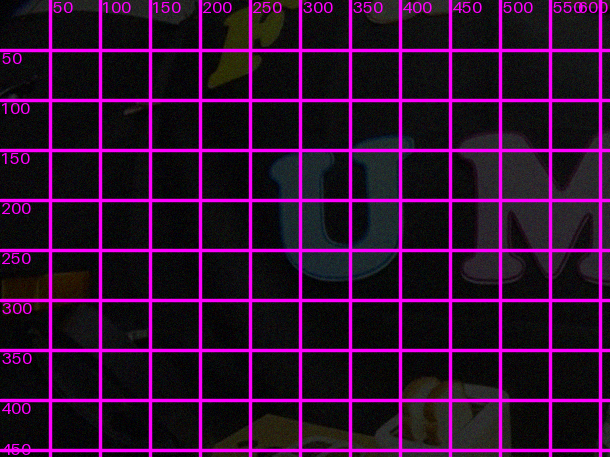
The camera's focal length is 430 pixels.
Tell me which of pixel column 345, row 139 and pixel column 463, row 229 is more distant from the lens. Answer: pixel column 345, row 139
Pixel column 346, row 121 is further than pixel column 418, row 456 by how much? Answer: roughly 49.1 cm
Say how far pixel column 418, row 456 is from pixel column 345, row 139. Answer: roughly 70.1 cm
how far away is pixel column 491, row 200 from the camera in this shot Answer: roughly 71.3 cm
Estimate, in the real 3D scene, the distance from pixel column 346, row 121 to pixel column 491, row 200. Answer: roughly 37.4 cm
